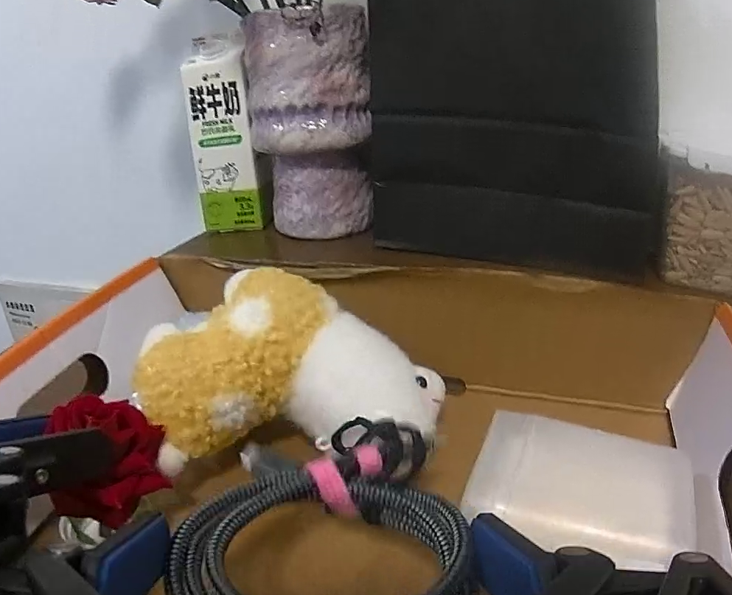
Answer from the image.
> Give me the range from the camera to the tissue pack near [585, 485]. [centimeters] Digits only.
17.6
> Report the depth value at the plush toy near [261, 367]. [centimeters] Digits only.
23.2
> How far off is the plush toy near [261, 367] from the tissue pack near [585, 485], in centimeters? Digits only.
14.0
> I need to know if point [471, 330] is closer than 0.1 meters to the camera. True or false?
False.
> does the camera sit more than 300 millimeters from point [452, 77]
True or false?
True.
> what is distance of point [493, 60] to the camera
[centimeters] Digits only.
43.1
